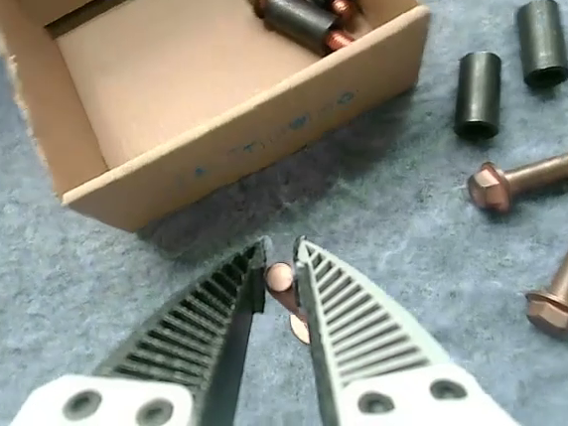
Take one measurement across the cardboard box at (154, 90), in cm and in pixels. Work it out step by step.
Real size ~ 16.1 cm
Opposite edges: (15, 90), (404, 90)
Size in the image = 404 - 15 = 389 px
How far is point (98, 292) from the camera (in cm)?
20.1
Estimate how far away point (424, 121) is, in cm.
20.1
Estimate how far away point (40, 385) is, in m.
0.193
